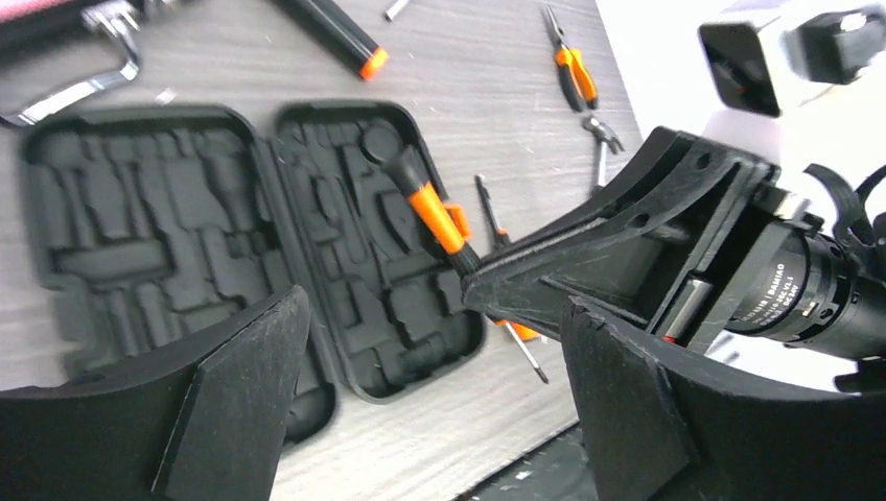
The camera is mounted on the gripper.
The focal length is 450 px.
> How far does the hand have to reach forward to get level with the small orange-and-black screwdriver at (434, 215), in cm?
5 cm
